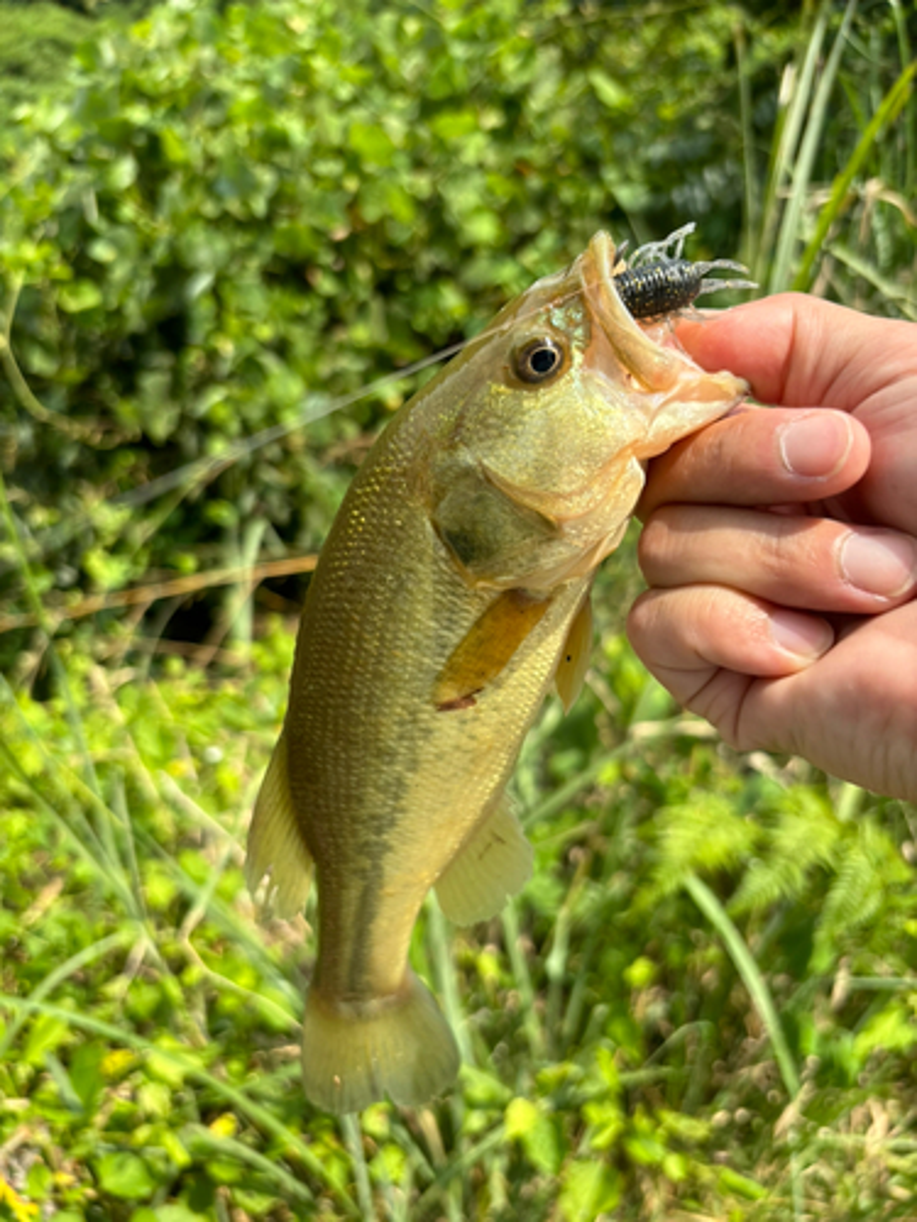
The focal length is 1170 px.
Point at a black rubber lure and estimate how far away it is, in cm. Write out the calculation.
Pixel: (668, 277)
Edges: (615, 284), (744, 267)
Span in pixels = √((744 - 615)² + (284 - 267)²) = 130 px
Real span ≈ 2.5 cm
Distance from the camera = focal length · real span / span in pixels = 1170 · 2.5 / 130 = 22.5 cm
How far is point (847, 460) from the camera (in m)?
0.231
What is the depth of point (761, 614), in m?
0.253
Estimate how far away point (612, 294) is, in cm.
22.3
